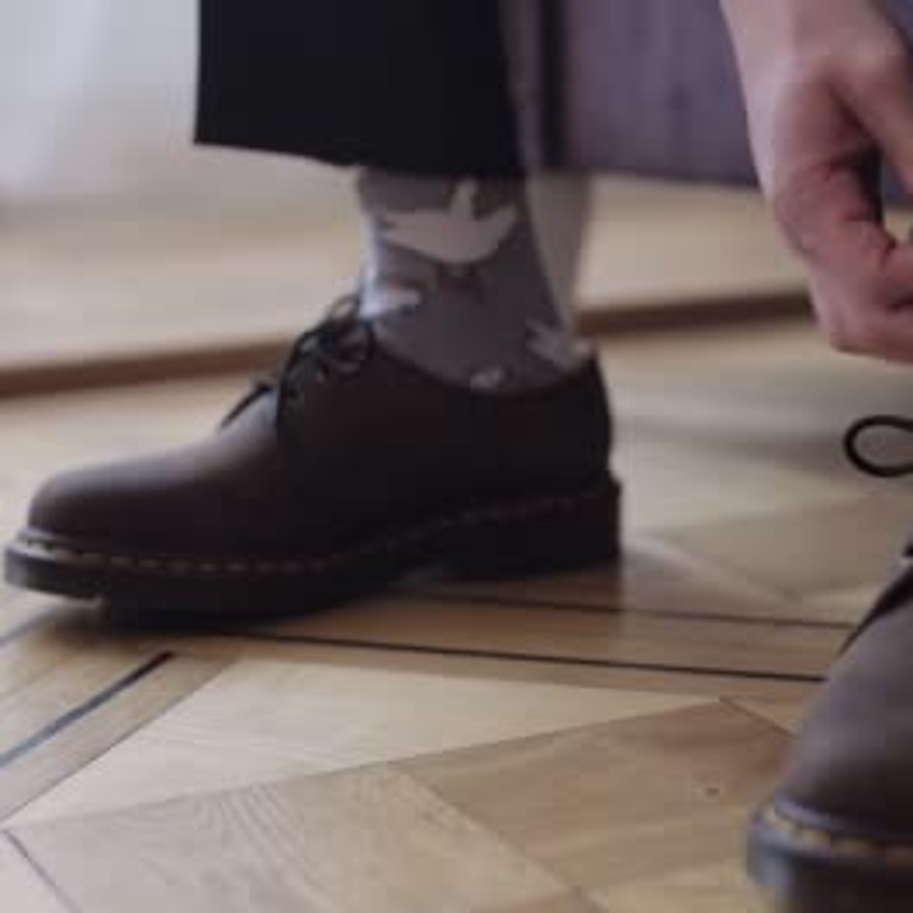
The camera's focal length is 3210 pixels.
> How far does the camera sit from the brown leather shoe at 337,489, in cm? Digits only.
150.7
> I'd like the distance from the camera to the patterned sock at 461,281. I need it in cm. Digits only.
154.8
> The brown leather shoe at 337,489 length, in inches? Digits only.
11.2
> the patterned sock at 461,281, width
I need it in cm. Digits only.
9.1
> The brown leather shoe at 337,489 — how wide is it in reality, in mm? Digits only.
122
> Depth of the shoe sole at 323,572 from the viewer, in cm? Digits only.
149.8
